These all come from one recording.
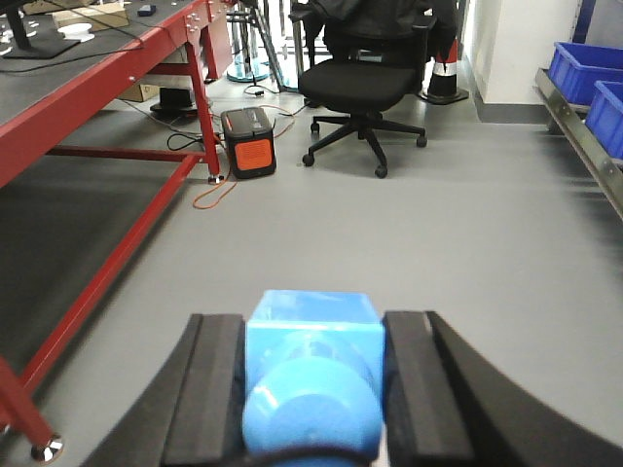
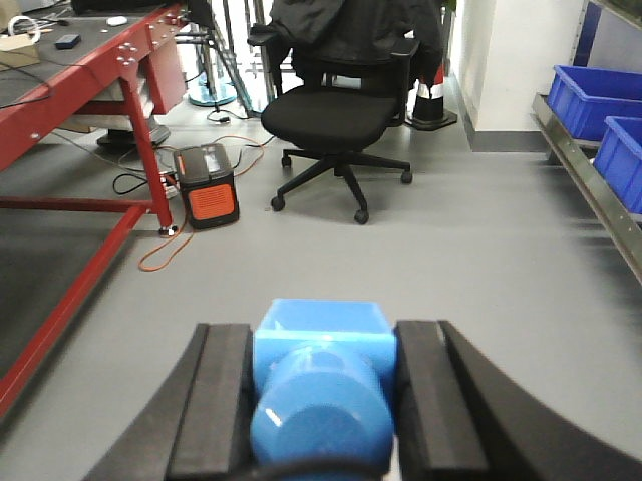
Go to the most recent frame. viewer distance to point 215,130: 2.85 meters.
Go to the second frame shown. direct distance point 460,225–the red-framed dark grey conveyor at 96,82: 1.40 meters.
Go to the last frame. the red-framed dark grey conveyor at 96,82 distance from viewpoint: 1.48 meters.
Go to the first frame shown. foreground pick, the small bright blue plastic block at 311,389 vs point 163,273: The small bright blue plastic block at 311,389.
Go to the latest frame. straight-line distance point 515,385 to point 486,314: 1.64 meters.
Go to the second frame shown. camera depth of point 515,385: 0.09 meters.
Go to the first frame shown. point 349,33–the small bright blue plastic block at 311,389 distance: 2.44 meters.
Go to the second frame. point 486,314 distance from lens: 1.62 meters.
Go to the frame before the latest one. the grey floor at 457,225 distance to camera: 1.97 meters.
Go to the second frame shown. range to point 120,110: 1.76 meters.
